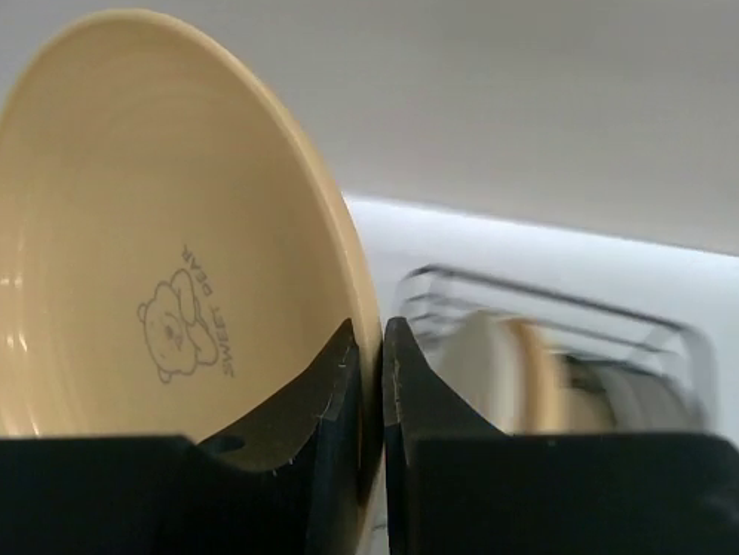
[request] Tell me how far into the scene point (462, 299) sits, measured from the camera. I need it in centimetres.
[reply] 59.8 centimetres.
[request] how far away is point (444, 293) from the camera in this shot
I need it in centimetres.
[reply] 60.1 centimetres.
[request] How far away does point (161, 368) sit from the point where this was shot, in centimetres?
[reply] 20.8 centimetres.
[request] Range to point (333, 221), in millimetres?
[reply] 137 millimetres.
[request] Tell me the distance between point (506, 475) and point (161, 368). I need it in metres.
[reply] 0.195 metres.
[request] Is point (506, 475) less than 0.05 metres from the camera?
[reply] Yes.
